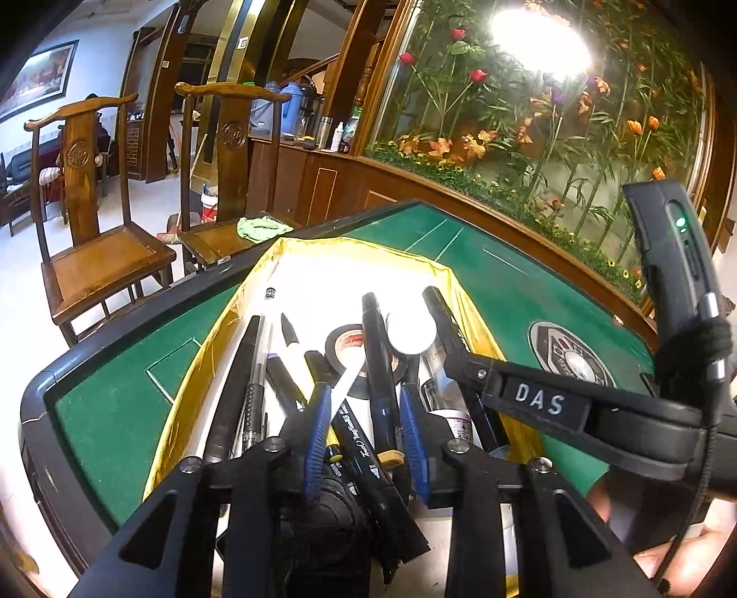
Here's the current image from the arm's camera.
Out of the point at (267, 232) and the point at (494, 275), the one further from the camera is the point at (267, 232).
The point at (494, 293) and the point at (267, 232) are 76.2 centimeters apart.
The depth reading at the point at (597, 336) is 41.4 centimeters.
